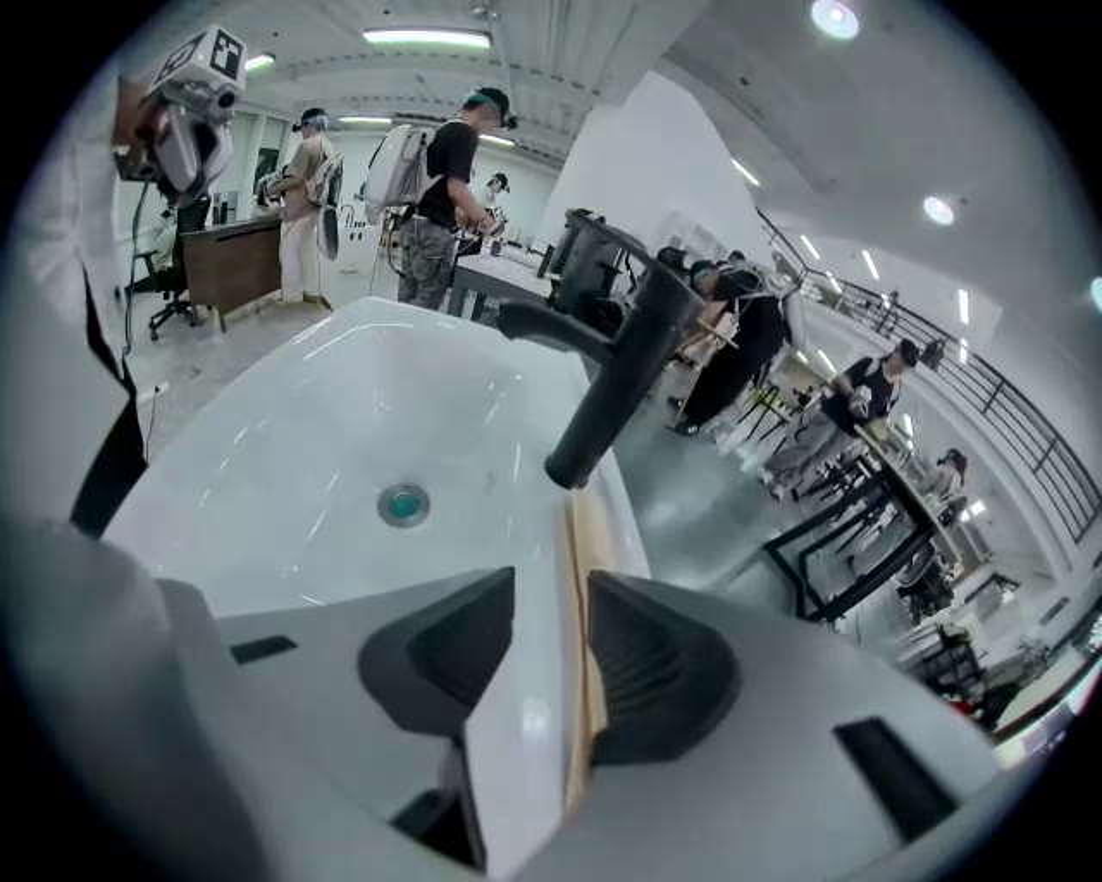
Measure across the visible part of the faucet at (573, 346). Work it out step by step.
Real span ~ 11.0 cm
Endpoints: (509, 302), (643, 395)
Span in pixels = sqrt((643 - 509)**2 + (395 - 302)**2) = 163 px
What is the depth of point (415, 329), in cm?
35.1
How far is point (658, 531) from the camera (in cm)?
96.4
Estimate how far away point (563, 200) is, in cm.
215.7
